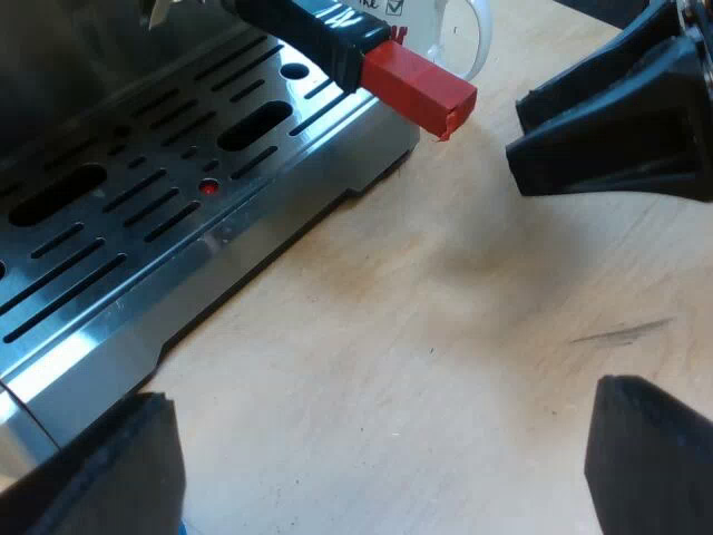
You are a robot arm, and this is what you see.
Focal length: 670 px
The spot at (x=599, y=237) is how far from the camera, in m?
0.447 m.
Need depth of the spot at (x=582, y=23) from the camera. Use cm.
61.2 cm.
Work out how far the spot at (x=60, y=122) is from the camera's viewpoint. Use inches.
15.0 in.
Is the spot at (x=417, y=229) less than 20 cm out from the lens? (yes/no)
No.
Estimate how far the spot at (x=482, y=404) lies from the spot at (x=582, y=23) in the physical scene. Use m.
0.410 m.
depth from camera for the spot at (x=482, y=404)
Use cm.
36.3 cm.
